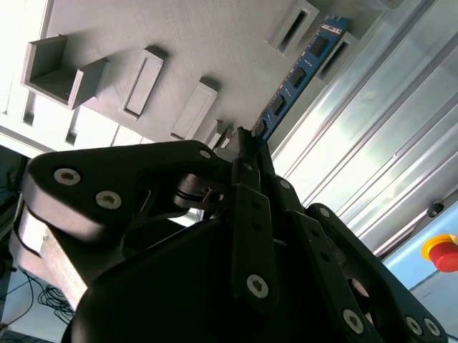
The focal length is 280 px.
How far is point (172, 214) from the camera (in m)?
0.110
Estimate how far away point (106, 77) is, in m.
0.232
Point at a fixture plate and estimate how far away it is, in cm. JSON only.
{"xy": [179, 50], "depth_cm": 21.9}
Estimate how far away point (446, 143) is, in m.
0.259
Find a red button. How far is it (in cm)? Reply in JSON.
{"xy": [444, 251], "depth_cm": 26.7}
